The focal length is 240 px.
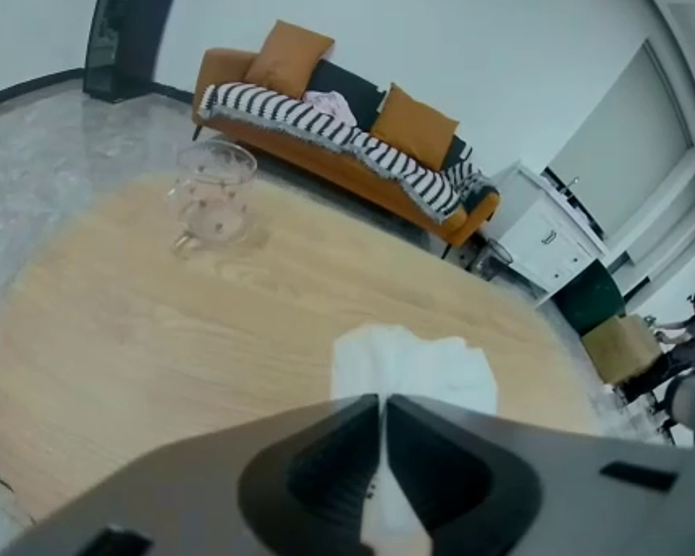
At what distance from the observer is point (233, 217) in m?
0.279

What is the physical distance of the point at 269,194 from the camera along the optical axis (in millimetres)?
389

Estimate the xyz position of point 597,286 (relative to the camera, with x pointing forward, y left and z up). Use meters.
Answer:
(1.663, -2.417, -0.094)

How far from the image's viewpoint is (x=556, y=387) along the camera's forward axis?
0.372 m

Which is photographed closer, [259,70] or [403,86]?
[259,70]

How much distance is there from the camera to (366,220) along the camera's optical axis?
1.415 metres

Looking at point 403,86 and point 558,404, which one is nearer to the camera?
point 558,404

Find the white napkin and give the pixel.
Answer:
(412, 369)

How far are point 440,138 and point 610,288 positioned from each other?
7.098 feet

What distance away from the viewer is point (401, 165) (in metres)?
1.164

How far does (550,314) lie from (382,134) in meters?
2.179

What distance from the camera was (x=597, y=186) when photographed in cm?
155.5

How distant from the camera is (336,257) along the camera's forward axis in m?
0.356

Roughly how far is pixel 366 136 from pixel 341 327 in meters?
1.295

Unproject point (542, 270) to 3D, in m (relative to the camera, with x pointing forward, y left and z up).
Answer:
(1.604, -1.565, 0.058)

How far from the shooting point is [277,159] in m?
1.457

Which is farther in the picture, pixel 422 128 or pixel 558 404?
pixel 422 128

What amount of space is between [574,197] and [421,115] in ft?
5.953
